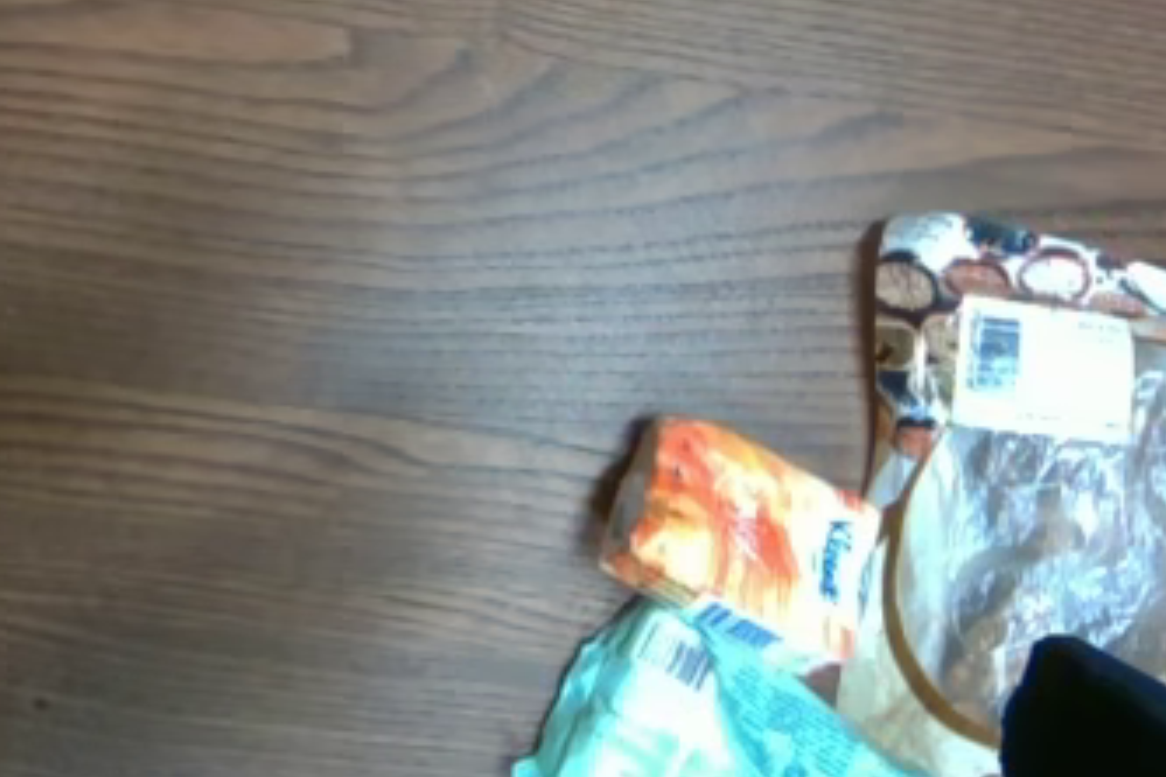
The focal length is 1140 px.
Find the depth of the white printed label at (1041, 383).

34.2 centimeters, roughly.

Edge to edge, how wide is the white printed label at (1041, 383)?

Somewhere near 5.0 centimeters.

